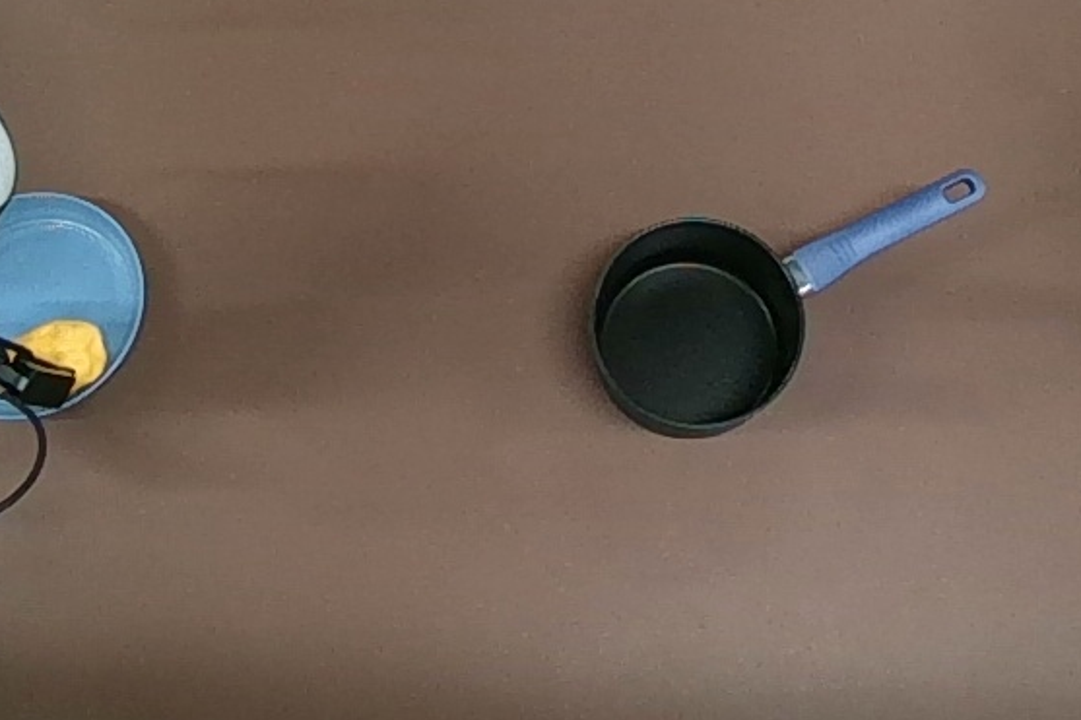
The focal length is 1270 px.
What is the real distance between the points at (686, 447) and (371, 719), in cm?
32.8
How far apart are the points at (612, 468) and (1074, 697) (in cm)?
39.8
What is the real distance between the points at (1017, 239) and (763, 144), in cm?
23.5
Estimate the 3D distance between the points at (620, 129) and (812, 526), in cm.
38.3
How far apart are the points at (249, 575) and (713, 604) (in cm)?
37.2
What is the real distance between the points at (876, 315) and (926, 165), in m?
0.15
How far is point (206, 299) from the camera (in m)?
1.09
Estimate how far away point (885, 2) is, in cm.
118.5
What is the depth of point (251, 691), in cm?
98.9
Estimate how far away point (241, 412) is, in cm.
106.0
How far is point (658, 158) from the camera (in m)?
1.13
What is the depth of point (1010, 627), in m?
1.00
